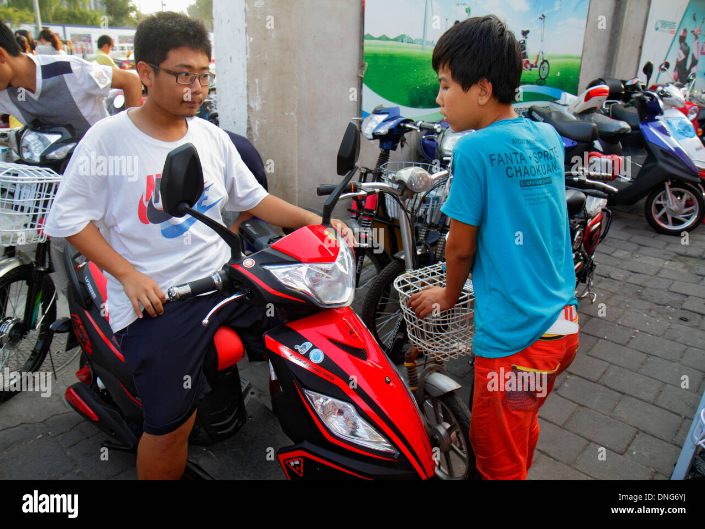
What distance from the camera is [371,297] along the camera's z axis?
126 inches

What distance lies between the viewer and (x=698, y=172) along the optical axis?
5.57m

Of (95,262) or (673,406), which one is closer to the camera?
(95,262)

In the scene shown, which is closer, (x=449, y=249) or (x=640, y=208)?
(x=449, y=249)

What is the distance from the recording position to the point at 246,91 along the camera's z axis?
3.92 metres

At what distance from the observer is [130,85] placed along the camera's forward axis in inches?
124

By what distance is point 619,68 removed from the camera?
9.03 meters

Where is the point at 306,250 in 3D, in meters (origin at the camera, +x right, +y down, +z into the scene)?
(-0.16, -0.05, 1.66)

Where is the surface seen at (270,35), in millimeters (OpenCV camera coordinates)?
(-648, -1813, 3826)

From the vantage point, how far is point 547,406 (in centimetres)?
294

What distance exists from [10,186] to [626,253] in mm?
5574

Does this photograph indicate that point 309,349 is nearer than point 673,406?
Yes

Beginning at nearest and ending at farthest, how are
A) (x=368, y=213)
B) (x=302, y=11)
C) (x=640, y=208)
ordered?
(x=368, y=213) → (x=302, y=11) → (x=640, y=208)

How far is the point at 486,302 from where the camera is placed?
1665 millimetres

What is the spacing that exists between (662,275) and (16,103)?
5.49 metres

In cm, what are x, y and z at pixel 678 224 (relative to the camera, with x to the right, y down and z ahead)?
(403, -49, 597)

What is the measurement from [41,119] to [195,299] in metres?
1.91

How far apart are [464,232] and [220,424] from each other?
1.36 metres

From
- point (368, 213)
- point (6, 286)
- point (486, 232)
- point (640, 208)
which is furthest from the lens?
point (640, 208)

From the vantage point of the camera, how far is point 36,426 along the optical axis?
2.65 meters

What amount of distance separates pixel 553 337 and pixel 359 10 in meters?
4.23

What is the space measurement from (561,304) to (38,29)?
1992cm

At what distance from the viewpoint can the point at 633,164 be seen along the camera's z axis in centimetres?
612
